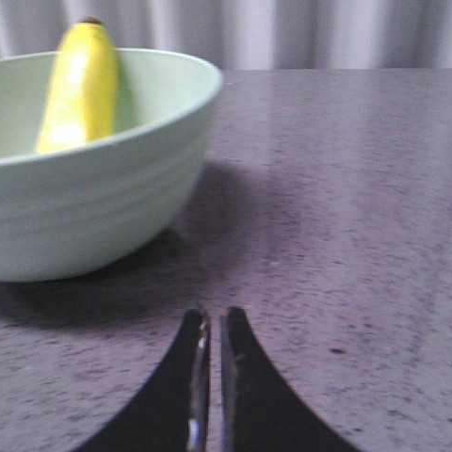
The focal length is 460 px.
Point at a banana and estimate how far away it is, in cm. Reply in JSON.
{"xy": [81, 93], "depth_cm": 28.9}
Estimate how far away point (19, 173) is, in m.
0.17
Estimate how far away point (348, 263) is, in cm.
25.3
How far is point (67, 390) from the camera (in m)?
0.19
